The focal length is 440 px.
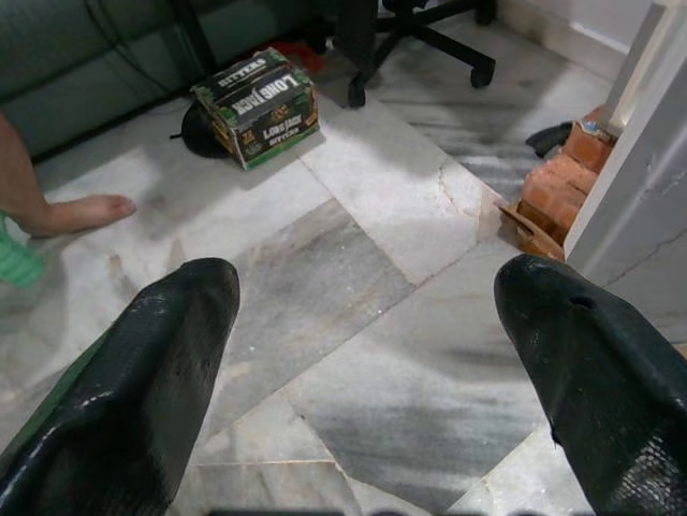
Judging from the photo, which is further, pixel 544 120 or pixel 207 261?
pixel 544 120

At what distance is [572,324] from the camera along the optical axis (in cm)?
7.2

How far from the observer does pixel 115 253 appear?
3.257 ft

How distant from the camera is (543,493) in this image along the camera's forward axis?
0.644m

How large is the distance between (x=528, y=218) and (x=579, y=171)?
124 millimetres

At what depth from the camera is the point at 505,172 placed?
0.987 meters

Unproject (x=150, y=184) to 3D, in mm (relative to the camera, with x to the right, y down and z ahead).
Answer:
(-493, -189, 1107)

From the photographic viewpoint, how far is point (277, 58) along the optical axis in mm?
1061

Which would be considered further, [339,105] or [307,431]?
[339,105]

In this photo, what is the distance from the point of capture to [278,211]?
100.7cm

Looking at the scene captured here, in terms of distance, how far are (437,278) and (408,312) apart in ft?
0.302

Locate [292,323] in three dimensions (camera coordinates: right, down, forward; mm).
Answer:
(-102, 125, 852)

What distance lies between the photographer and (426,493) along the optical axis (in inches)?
26.23

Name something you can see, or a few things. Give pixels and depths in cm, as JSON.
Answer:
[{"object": "marble floor", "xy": [354, 313], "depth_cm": 84.8}]

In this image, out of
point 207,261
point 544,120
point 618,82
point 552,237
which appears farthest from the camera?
point 544,120

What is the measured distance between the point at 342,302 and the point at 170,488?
2.595ft

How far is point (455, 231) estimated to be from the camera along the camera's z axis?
3.011 ft

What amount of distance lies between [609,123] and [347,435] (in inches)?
27.07
